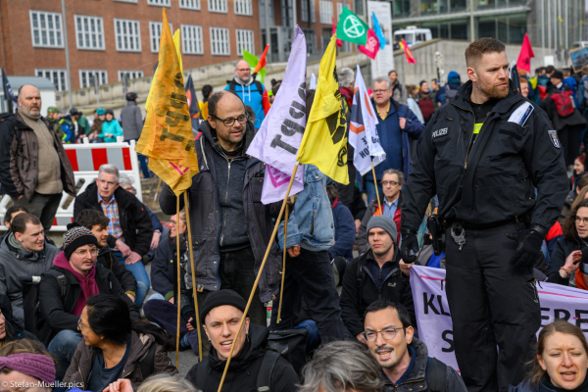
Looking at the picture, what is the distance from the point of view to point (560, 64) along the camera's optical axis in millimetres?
47875

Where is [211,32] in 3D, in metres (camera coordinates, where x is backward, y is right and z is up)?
(-51.31, -6.19, 12.20)

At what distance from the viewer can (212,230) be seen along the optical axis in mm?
4371

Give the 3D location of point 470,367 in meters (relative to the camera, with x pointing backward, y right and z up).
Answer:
(-4.27, 1.10, -1.07)

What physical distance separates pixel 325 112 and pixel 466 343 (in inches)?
66.5

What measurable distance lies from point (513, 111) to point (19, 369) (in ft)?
10.5

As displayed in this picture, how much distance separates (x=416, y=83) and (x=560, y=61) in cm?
1989

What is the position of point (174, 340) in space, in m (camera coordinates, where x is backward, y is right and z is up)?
(-6.41, -1.11, -1.35)

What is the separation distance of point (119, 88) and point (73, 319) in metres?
33.2

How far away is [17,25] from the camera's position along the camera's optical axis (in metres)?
37.8

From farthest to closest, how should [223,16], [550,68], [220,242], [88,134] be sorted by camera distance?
[223,16] → [88,134] → [550,68] → [220,242]

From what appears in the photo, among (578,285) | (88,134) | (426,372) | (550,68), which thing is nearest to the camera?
(426,372)

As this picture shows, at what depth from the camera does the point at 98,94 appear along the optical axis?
117 ft

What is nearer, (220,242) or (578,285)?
(220,242)

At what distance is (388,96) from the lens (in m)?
8.59

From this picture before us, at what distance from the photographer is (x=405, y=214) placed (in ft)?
14.5

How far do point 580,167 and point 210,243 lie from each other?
7.08 m

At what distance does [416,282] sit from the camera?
5.58 m

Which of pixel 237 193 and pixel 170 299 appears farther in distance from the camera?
pixel 170 299

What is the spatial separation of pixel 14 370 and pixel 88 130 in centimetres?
1857

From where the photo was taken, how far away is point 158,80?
4484mm

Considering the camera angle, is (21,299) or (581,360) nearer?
(581,360)

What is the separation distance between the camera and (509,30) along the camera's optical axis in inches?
2302
